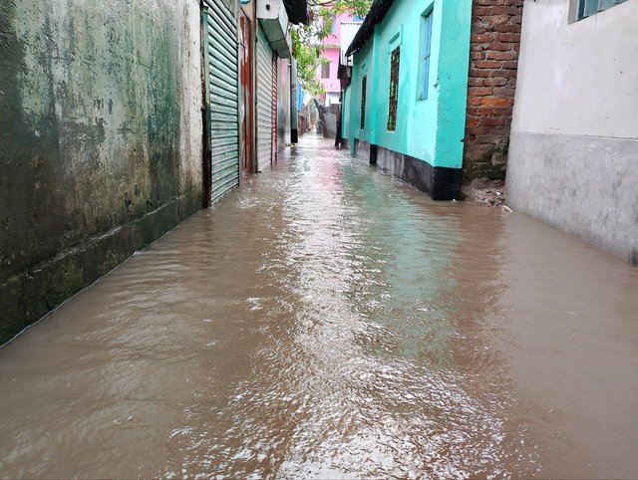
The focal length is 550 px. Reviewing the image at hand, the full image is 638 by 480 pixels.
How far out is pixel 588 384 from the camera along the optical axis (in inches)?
80.7

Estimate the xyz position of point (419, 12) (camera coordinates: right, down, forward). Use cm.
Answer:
(150, -342, 820)

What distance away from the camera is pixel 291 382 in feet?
6.61

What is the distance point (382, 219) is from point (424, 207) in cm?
107

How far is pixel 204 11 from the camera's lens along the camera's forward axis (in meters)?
5.60

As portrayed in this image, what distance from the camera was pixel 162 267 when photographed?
3.52 metres

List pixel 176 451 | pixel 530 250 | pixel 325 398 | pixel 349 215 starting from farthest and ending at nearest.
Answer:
1. pixel 349 215
2. pixel 530 250
3. pixel 325 398
4. pixel 176 451

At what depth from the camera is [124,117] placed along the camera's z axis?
3.52 metres

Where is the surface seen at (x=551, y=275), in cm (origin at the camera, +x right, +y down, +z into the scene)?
(150, 23, 352)

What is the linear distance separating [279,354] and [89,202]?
1.51 metres

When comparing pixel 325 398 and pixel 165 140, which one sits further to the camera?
pixel 165 140

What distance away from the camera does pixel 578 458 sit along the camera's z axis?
1.60 m

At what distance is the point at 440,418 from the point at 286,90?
18.1 metres

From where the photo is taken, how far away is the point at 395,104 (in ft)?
36.3

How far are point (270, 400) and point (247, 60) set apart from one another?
8.16 m

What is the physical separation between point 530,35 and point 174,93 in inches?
156

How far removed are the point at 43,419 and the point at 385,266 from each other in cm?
239

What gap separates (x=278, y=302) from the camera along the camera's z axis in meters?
2.89

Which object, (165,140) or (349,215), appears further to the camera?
(349,215)

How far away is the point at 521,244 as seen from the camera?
4445 mm

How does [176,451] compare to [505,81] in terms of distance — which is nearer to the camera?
[176,451]

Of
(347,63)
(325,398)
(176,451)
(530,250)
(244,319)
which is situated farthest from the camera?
(347,63)

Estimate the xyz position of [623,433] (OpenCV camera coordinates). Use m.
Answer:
(0.96, 0.61, 1.73)
